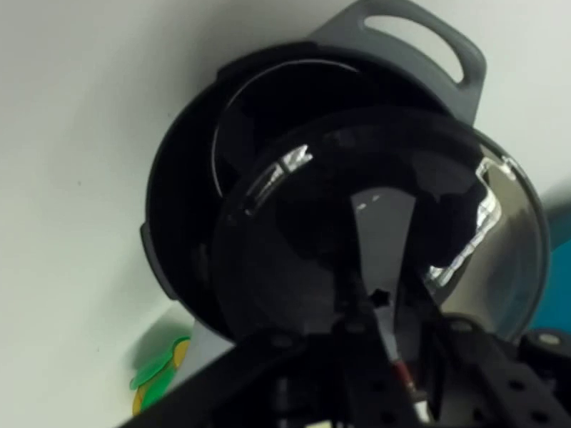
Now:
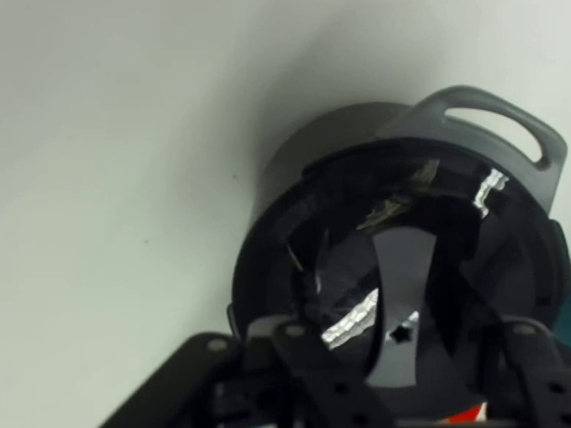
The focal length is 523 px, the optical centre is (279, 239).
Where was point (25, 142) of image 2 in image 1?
out of view
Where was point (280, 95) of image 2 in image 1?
[215, 29]
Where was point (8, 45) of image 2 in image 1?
out of view
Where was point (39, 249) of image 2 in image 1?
out of view
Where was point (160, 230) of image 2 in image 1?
[93, 170]
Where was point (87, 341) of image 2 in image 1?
[19, 288]
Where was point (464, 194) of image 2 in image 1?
moved
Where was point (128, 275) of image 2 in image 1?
[60, 218]
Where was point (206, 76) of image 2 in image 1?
[138, 3]
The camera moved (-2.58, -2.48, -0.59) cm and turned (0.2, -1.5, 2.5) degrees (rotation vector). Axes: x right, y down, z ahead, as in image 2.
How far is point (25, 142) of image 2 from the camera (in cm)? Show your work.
Same point in image 1: out of view, so can't triangulate
Depth by eye ≈ 24.5 cm
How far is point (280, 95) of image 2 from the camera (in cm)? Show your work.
Same point in image 1: (215, 29)
Lens distortion: small
With the camera's turn undone = (215, 29) rotated by (-0.2, 1.5, -2.5) degrees = (220, 34)
Shift in y = 34 - 95 = -61 px
Pixels from centre = 34 - 239 = -205 px
Depth = (focal length · move down - pixels from centre · move ahead) / shift = (523 · (-2.48) - (-205) · (-0.59)) / (-61) = (-1297.04 - 120.95) / (-61) = -1417.99 / (-61) = 23.2 cm
